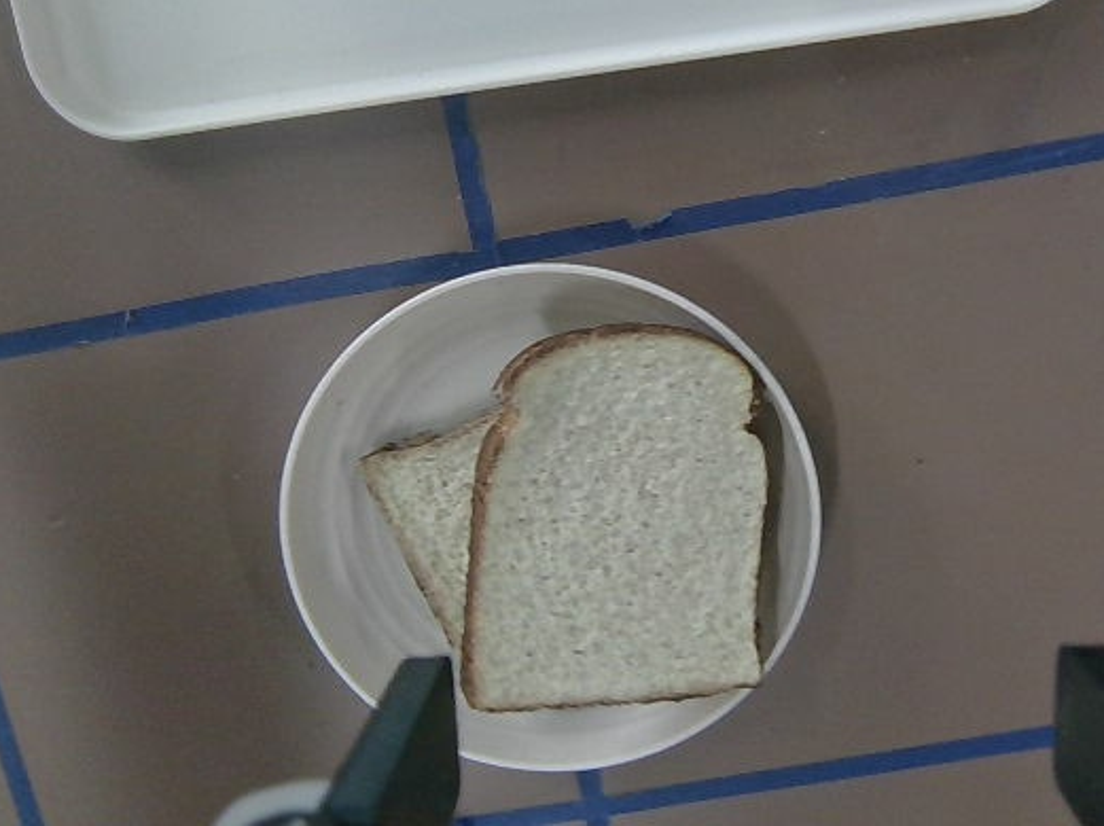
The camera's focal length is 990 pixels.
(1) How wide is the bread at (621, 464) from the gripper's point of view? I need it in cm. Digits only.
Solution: 10.0
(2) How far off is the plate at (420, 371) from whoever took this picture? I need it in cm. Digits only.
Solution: 36.8
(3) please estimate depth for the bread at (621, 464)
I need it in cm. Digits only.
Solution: 33.6
